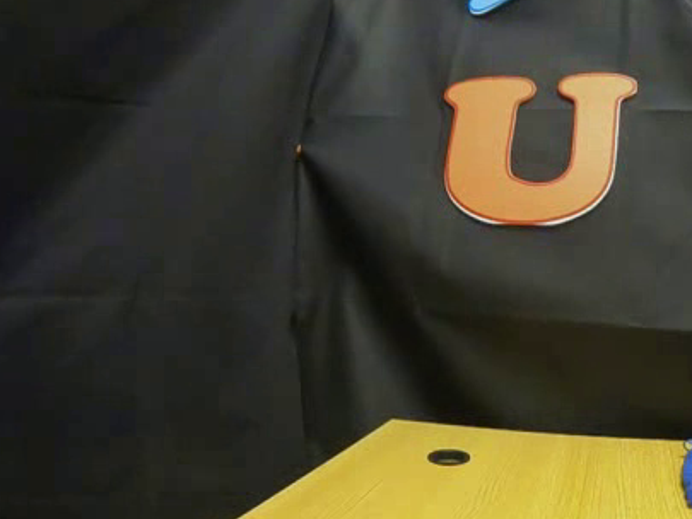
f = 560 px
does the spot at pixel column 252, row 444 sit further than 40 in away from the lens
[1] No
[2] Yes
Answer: [1]
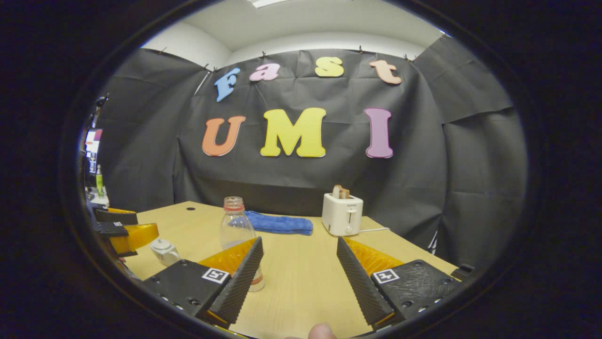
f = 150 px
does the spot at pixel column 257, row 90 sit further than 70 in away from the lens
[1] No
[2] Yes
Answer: [1]
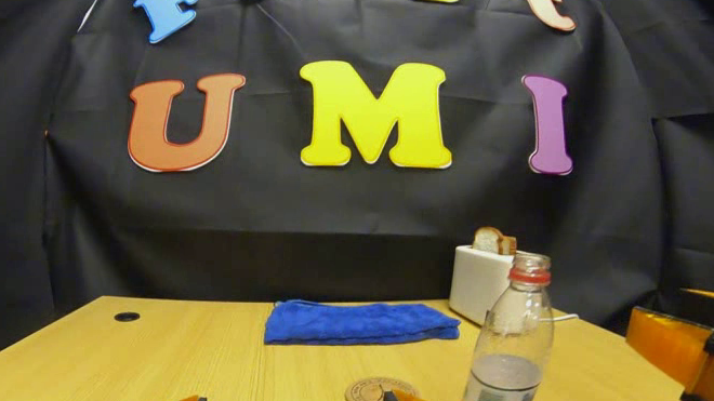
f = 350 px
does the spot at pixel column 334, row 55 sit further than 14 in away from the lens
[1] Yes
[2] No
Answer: [1]
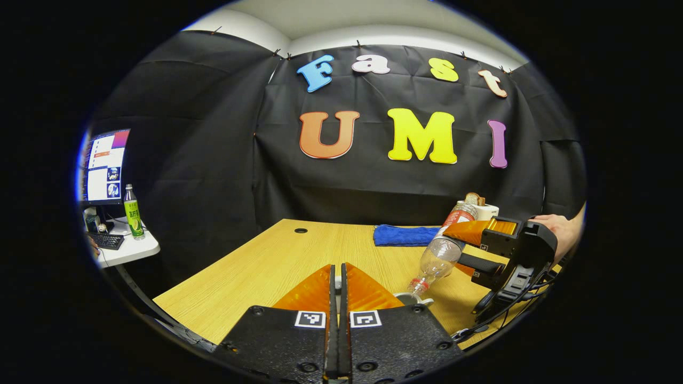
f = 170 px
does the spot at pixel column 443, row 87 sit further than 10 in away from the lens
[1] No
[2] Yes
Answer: [2]
